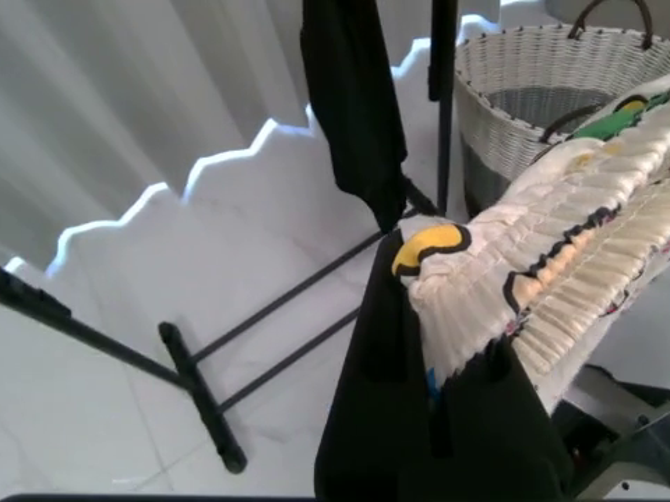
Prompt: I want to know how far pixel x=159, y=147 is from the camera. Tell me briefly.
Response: Somewhere near 124 centimetres.

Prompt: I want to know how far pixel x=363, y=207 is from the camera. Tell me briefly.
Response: Somewhere near 123 centimetres.

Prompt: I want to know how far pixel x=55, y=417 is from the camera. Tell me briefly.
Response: Somewhere near 106 centimetres.

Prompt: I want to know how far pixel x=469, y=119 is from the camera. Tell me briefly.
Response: Somewhere near 82 centimetres.

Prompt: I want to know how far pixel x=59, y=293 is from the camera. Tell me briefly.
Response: Somewhere near 123 centimetres.

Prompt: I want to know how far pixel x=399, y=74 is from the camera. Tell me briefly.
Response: Somewhere near 146 centimetres.

